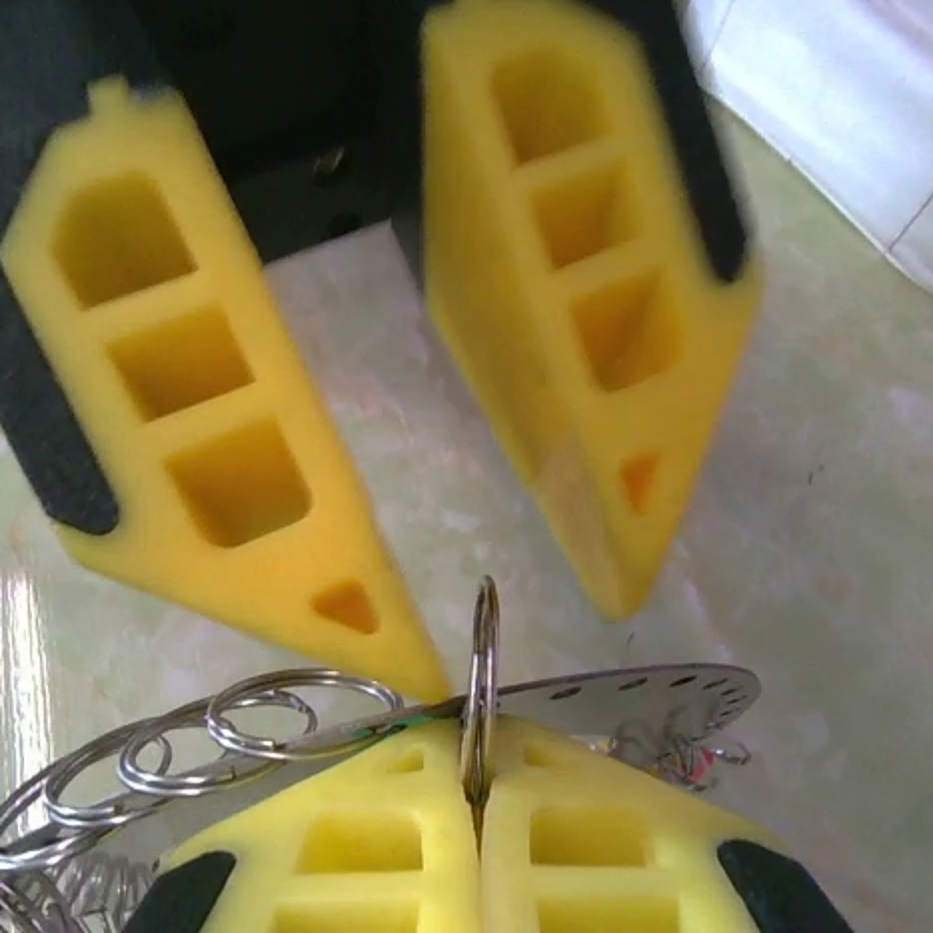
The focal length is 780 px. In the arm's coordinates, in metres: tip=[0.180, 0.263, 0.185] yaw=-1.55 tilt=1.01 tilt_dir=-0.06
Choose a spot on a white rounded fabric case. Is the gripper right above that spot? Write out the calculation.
White rounded fabric case: pixel (928, 94)
Going straight down, the gripper lands at: (409, 875)
Gap right in the picture ≈ 0.219 m
Gap up in the picture ≈ 0.298 m
Picture right, in the arm's axes = (cos(yaw), sin(yaw)) = (cos(-1.55), sin(-1.55)) = (0.021, -1.000)
Picture up, in the arm's axes = (-sin(yaw), cos(yaw)) = (1.000, 0.021)
Move = gap right × picture right + gap up × picture up = 0.219 × (0.021, -1.000) + 0.298 × (1.000, 0.021) = (0.303, -0.213) m
Goal = tip + move = (0.180, 0.263) + (0.303, -0.213) = (0.483, 0.050) m
Distance to move = √(0.303² + (-0.213)²) = 0.370 m
Lined up (within 0.02 m)? 0.370 ≥ 0.02, so no
